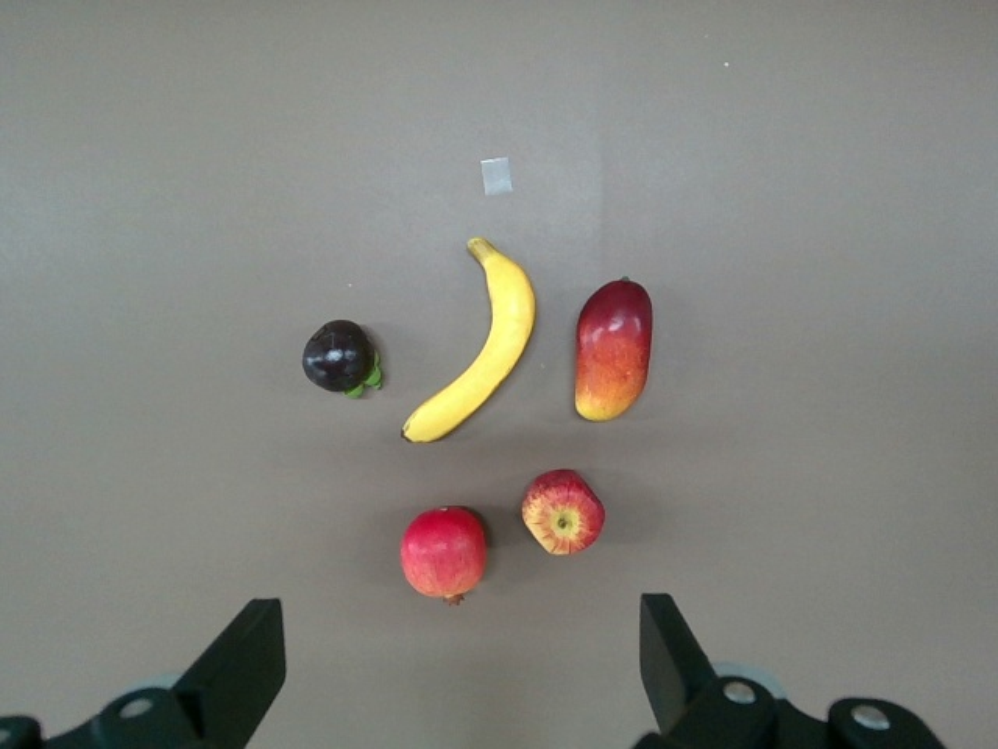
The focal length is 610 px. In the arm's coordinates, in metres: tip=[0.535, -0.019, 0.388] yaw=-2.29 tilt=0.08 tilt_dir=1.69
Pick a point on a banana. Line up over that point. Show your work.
Banana: pixel (445, 412)
Where the gripper would land: (517, 384)
Error right in the picture ≈ -0.062 m
Error up in the picture ≈ -0.019 m
Picture right, in the arm's axes = (cos(yaw), sin(yaw)) = (cos(-2.29), sin(-2.29)) = (-0.659, -0.752)
Picture up, in the arm's axes = (-sin(yaw), cos(yaw)) = (0.752, -0.659)
Move = error right × picture right + error up × picture up = -0.062 × (-0.659, -0.752) + (-0.019) × (0.752, -0.659) = (0.027, 0.059) m
Goal = tip + move = (0.535, -0.019) + (0.027, 0.059) = (0.562, 0.040) m
Distance to move = √(0.027² + 0.059²) = 0.065 m
Lined up before the move (within 0.02 m)? 0.065 ≥ 0.02, so no
